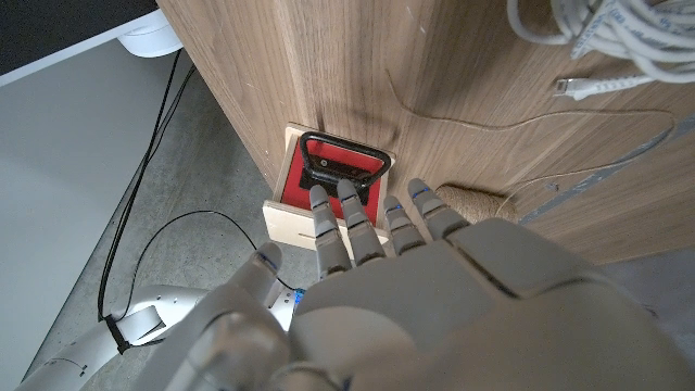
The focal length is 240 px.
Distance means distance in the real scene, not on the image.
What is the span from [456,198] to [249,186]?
0.937m

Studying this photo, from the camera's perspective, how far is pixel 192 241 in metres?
0.990

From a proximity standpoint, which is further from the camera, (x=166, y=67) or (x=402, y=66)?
(x=166, y=67)

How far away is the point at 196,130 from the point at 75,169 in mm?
434

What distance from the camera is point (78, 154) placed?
851 millimetres

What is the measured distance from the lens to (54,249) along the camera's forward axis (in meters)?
0.830

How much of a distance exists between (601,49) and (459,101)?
0.319 ft

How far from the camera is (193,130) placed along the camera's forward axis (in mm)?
1141

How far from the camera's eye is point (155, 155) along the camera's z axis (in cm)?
109.5

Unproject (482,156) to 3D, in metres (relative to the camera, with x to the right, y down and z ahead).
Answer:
(0.174, -0.051, 0.300)

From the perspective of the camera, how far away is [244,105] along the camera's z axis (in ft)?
0.979

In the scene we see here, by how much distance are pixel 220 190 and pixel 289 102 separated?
3.009ft

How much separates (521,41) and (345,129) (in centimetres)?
18.0

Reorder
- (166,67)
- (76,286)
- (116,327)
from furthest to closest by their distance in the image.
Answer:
(166,67) → (76,286) → (116,327)

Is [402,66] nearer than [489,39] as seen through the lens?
No

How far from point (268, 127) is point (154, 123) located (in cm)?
111.4

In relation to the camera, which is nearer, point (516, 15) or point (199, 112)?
point (516, 15)

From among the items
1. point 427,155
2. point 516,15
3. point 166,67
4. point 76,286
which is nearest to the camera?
point 516,15

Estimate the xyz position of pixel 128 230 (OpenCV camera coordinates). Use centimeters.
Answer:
(-87.6, 10.9, 99.0)

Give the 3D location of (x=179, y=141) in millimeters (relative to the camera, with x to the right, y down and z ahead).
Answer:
(-754, -257, 1120)

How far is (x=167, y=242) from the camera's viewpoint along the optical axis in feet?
3.228

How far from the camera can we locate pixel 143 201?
1.031 metres

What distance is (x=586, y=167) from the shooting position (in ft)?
0.931
